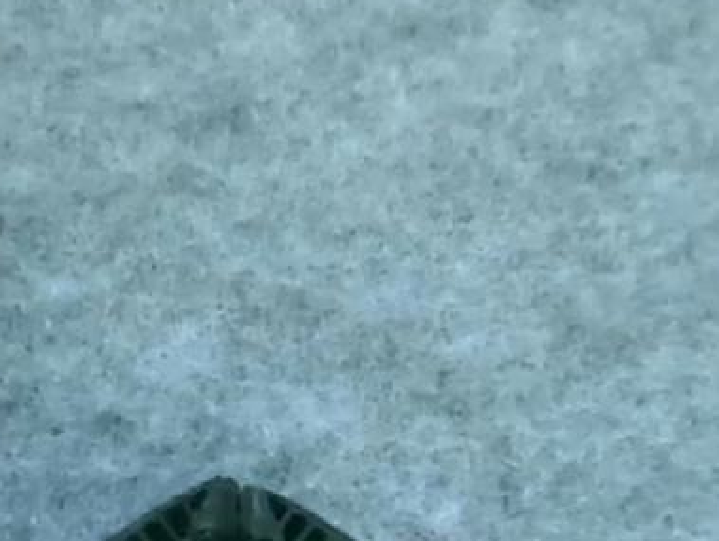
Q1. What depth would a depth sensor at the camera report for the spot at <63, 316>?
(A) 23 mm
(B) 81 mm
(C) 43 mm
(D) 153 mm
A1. (D) 153 mm

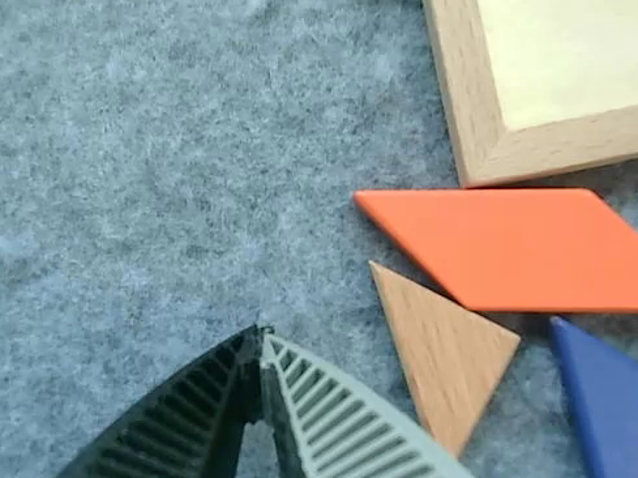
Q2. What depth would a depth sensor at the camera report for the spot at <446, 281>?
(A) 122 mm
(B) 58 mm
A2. (A) 122 mm

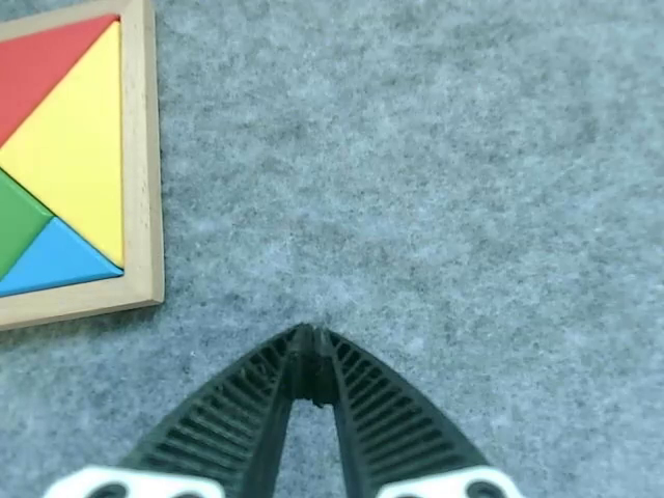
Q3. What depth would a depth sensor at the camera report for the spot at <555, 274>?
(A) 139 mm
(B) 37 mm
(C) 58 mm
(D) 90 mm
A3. (A) 139 mm

